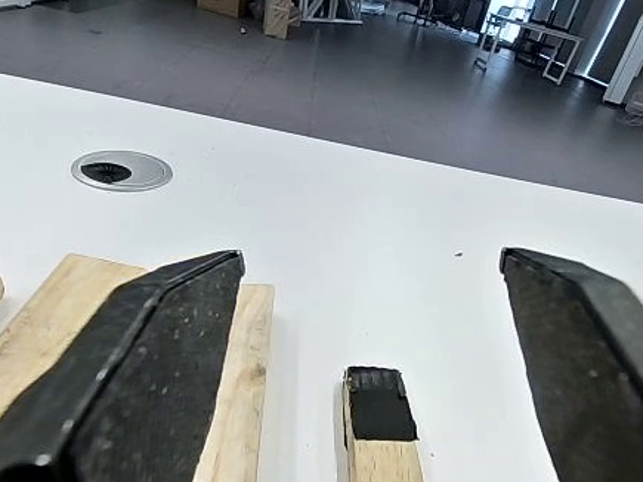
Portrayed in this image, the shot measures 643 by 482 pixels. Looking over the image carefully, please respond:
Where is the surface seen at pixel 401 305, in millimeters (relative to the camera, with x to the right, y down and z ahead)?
(45, 36, 250)

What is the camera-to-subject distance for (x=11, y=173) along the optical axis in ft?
0.956

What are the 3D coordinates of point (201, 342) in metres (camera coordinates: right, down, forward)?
(-0.021, 0.018, 0.083)

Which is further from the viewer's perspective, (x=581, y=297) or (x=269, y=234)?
(x=269, y=234)

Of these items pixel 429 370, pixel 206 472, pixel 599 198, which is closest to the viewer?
pixel 206 472

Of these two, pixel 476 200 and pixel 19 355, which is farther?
pixel 476 200

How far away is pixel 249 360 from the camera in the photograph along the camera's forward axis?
0.573 ft

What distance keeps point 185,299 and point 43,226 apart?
8.51 inches

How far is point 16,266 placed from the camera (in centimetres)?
22.7

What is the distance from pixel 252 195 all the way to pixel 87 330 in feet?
0.847

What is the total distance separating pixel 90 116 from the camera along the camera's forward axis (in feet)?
1.237

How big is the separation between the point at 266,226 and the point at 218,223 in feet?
0.096

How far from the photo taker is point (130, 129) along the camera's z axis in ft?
1.215

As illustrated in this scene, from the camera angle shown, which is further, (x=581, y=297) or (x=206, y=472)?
(x=206, y=472)

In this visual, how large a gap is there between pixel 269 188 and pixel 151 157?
3.39 inches

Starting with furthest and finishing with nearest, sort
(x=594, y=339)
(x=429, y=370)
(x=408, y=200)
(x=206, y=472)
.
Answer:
1. (x=408, y=200)
2. (x=429, y=370)
3. (x=206, y=472)
4. (x=594, y=339)

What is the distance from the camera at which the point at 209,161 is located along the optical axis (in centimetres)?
35.2

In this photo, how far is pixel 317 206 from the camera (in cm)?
32.6

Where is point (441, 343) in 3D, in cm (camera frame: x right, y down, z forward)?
(6.3, 5.4, 23.0)

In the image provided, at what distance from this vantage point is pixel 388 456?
0.160 metres

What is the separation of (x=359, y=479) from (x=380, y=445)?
1.5 cm

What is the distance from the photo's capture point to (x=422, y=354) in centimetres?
22.2
